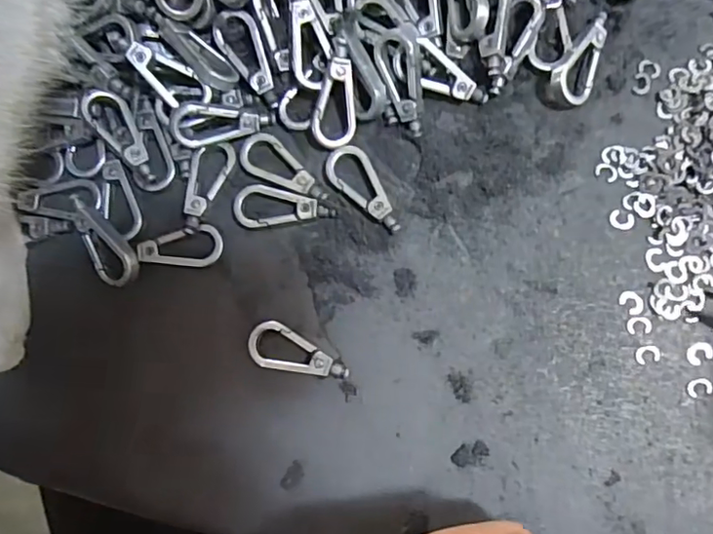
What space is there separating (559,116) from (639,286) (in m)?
0.067

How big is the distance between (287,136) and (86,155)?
7.7 cm

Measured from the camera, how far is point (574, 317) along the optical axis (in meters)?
0.196

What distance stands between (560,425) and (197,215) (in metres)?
0.146

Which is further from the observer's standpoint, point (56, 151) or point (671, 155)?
point (56, 151)

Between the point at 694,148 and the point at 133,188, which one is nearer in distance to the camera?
the point at 694,148

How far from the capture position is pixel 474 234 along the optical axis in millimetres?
203

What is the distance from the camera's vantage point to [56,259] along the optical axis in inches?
8.63

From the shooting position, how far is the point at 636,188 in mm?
198

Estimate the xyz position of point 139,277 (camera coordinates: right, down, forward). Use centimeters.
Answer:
(-7.9, 0.4, 20.9)

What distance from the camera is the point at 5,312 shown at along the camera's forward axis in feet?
0.667

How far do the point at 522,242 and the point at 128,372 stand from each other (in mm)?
151

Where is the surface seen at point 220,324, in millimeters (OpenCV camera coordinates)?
(-49, 21, 207)

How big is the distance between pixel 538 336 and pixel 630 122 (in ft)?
0.276

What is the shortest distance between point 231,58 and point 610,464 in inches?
7.65

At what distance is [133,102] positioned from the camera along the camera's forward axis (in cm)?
21.5

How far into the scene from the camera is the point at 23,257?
0.703 feet

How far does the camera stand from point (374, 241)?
0.205 meters

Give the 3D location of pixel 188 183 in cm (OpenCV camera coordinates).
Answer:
(-6.1, -3.0, 21.0)

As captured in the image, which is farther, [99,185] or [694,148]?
[99,185]

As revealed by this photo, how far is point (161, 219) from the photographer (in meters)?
0.215
